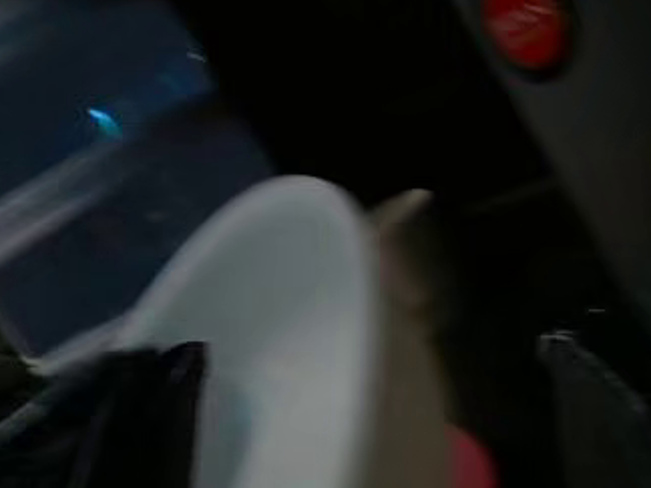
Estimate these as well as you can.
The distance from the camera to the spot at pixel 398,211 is 548mm.
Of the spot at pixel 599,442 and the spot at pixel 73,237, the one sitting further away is the spot at pixel 73,237.
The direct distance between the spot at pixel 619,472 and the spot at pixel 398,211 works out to 465mm.
